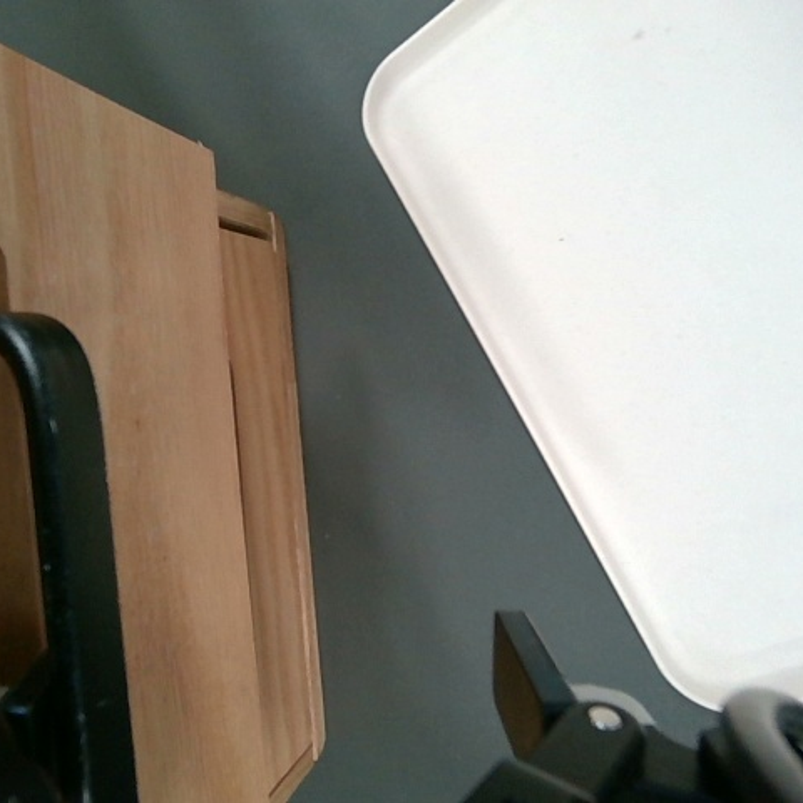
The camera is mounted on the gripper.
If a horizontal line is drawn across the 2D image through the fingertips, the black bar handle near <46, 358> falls above it.
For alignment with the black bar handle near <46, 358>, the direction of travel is left.
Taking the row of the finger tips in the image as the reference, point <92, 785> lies below it.
